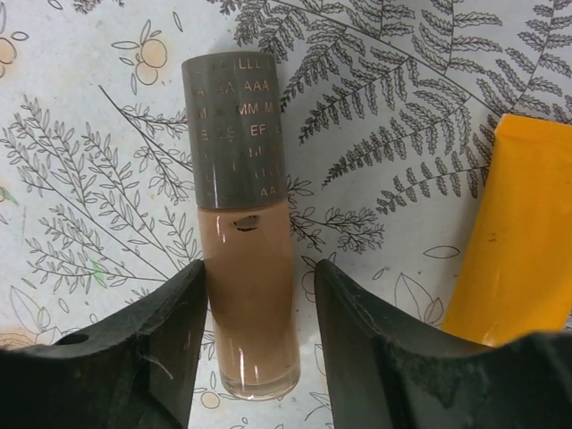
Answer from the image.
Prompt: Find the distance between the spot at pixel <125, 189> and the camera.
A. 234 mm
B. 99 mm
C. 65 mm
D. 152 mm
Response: D

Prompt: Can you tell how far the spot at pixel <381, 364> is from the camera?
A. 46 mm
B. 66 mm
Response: B

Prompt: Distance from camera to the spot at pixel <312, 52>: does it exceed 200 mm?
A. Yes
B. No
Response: B

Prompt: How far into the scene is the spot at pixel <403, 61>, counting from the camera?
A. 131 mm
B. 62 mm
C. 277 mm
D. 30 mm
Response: A

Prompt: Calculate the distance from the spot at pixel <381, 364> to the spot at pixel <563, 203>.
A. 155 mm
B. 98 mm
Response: B

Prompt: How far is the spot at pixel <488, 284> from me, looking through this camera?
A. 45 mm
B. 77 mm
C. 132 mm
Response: C

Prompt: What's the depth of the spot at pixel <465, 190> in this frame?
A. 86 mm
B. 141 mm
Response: B

